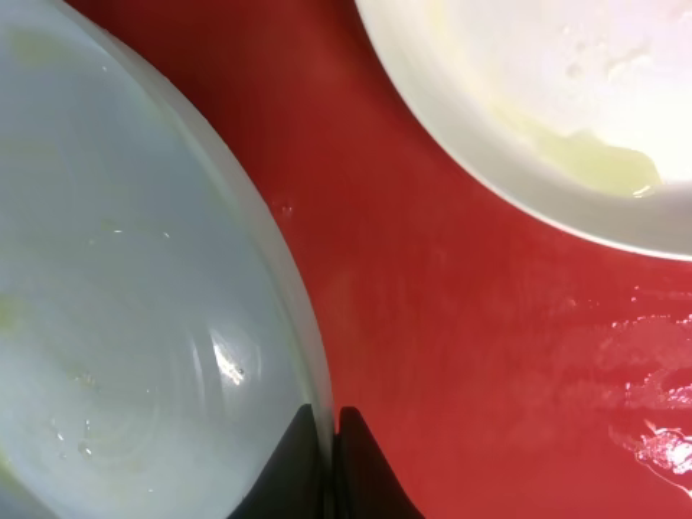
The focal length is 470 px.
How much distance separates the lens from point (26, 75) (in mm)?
111

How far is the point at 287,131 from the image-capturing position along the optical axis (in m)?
0.151

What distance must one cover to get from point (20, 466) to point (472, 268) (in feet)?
0.490

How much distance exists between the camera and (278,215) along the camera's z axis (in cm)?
15.8

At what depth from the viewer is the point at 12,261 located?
0.123m

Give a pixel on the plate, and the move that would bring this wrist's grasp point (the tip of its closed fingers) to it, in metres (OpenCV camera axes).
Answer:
[59,289], offset (-0.073, -0.027, 0.027)

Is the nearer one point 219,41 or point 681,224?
point 681,224

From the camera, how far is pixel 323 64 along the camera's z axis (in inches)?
5.64

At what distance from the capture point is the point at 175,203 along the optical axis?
0.363 ft

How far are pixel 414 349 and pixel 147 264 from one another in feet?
0.298

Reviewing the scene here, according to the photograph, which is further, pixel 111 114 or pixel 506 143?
pixel 506 143

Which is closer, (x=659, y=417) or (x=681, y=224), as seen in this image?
(x=681, y=224)

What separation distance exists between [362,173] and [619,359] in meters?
0.098

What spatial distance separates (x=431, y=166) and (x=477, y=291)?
4.3 centimetres

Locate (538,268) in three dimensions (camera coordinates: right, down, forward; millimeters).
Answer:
(59, 3, 145)

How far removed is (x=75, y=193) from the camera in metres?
0.115

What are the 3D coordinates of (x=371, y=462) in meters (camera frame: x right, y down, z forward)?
(0.004, 0.030, 0.069)

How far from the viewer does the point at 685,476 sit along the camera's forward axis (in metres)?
0.152
